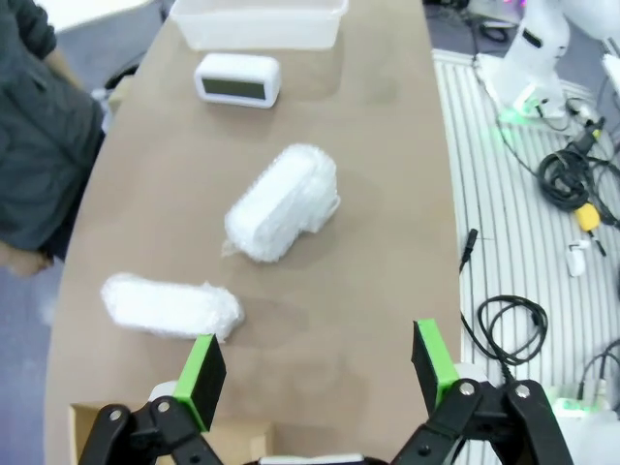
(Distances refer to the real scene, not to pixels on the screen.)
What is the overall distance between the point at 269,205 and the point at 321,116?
227 millimetres

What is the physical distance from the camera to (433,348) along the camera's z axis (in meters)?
0.116

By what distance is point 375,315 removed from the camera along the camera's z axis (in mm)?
443

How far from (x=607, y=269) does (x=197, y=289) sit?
0.827m

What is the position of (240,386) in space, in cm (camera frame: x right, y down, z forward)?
(-9.1, 18.6, 41.1)

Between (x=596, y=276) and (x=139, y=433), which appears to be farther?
(x=596, y=276)

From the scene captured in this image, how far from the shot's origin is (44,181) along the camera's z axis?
1.734 ft

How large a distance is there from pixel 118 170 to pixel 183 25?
0.945 ft

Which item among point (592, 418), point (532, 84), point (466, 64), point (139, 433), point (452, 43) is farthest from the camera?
point (452, 43)

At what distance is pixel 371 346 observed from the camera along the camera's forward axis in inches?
16.90

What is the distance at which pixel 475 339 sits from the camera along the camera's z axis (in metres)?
0.539

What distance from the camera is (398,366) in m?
0.419

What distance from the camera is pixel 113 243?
1.559ft

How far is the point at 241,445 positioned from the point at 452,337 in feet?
0.967

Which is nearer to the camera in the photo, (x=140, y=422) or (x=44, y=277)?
(x=140, y=422)

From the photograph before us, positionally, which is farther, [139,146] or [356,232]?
[139,146]

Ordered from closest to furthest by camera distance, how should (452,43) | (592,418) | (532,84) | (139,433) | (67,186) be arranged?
(139,433) → (592,418) → (67,186) → (532,84) → (452,43)

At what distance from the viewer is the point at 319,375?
0.416 m

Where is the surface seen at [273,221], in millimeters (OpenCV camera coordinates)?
(-45, -19, 403)

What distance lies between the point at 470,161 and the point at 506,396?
0.684m

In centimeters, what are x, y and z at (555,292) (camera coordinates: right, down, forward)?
(48.4, 10.7, 58.2)

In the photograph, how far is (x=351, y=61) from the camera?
598mm

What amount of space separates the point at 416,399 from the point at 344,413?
0.093 meters
